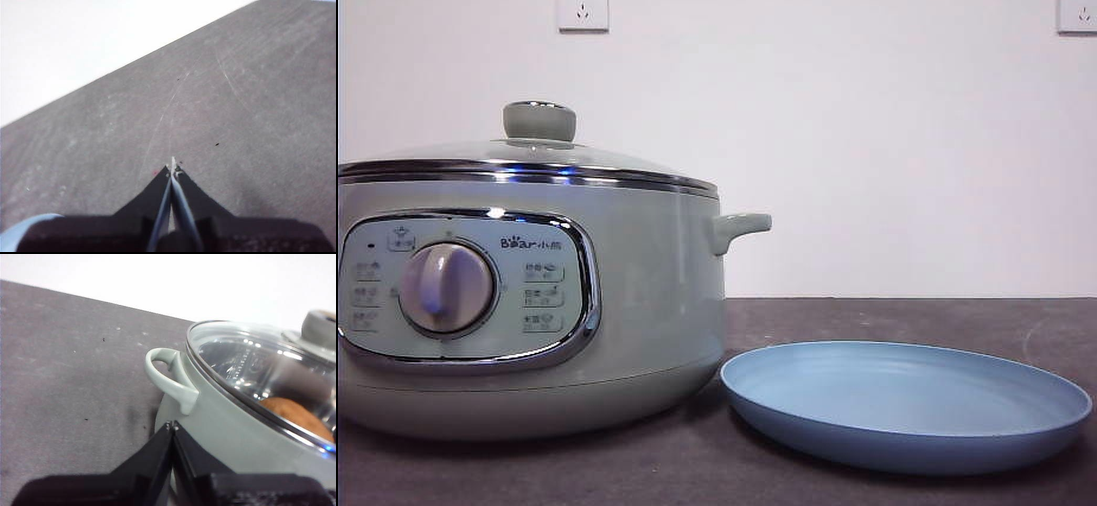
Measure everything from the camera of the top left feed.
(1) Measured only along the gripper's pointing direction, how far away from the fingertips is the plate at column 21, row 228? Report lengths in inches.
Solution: That'd be 4.6 in.
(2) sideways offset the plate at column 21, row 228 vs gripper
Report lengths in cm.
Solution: Something like 19.0 cm left.
